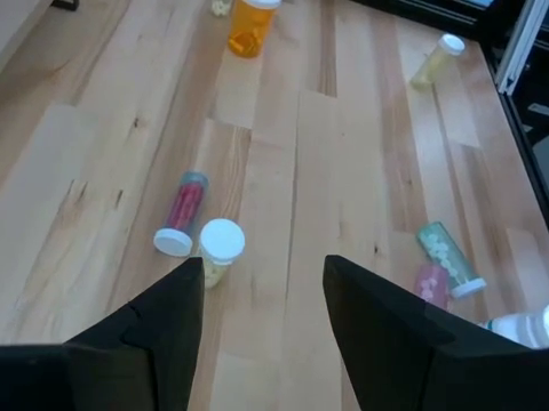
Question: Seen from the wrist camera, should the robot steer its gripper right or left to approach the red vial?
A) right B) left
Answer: B

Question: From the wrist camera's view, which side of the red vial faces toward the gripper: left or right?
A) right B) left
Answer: A

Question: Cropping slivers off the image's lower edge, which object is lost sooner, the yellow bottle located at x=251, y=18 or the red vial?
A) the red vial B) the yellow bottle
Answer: A

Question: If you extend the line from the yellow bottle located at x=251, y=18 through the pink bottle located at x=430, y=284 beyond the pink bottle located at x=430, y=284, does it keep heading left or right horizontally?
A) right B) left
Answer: A

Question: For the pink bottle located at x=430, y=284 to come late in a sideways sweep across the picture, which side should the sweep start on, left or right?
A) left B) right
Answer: A

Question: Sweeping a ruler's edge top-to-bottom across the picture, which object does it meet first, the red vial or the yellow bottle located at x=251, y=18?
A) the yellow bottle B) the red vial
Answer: A

